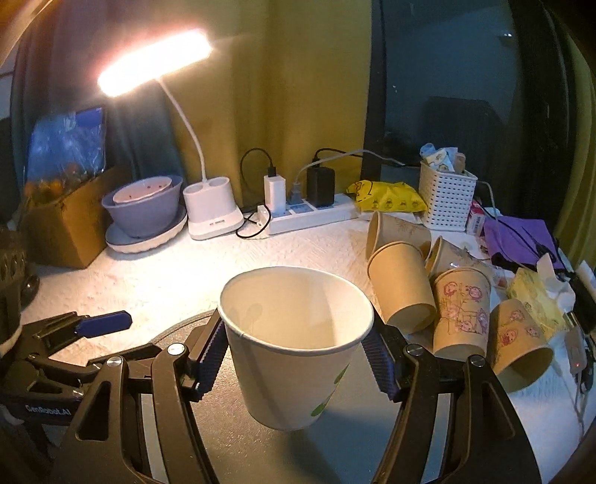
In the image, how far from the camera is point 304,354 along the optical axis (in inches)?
2.72

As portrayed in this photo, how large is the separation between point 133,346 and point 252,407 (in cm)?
17.9

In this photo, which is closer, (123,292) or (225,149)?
(123,292)

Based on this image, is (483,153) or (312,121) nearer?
(312,121)

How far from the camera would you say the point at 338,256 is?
13.13 inches

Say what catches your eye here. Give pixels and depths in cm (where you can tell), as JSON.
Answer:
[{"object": "power strip", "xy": [308, 216], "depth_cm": 39.9}, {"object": "purple bowl", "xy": [143, 208], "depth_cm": 30.8}, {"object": "cardboard box", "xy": [60, 231]}, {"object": "round grey mat", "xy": [231, 443]}, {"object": "white basket", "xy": [445, 194], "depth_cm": 34.9}]

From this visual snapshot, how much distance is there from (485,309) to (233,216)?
1.316 ft

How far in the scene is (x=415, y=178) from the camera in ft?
1.448

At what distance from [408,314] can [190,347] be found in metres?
0.182

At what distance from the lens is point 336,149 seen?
0.391 meters

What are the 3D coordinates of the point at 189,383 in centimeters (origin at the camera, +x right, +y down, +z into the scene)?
(-3.5, 4.6, 6.0)

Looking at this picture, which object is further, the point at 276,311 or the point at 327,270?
the point at 327,270

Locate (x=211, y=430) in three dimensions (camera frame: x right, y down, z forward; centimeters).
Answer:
(-6.5, 14.6, 12.7)

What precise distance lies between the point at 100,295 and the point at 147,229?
0.146 metres

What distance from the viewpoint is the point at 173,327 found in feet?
0.704

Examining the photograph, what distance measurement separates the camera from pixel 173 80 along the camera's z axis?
270mm

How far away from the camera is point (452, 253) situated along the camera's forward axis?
215 mm

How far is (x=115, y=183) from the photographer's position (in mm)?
364
